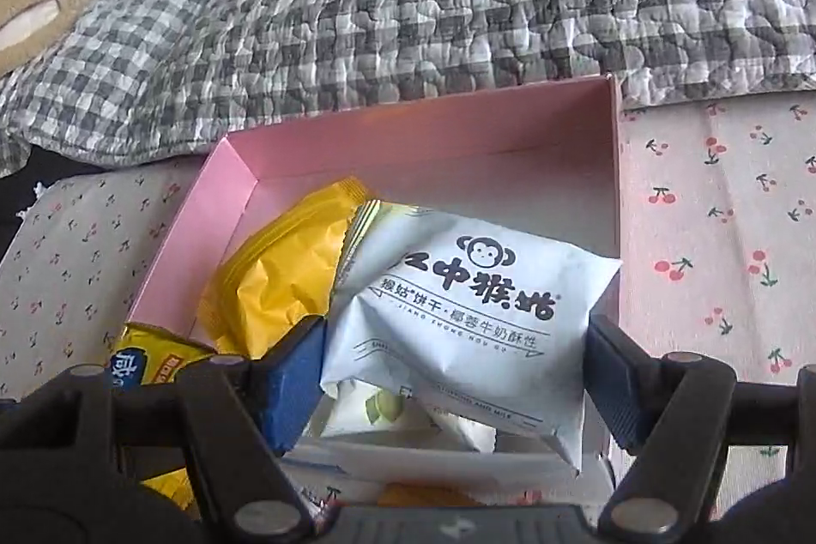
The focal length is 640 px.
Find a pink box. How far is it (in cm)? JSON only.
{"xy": [528, 159], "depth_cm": 35.7}
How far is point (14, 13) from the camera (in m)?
0.62
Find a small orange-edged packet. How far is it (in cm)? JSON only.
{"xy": [281, 275], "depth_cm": 30.2}
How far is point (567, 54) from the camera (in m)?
0.36
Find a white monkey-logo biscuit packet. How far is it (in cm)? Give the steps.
Location: (457, 313)
Edges: (333, 294), (581, 358)
Size in pixels = √((581 − 333)² + (358 − 294)²) = 256 px
Real size ≈ 5.6 cm
Distance = focal length × real size / size in pixels = 640 × 5.6 / 256 = 14.0 cm
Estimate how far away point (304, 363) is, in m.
0.12
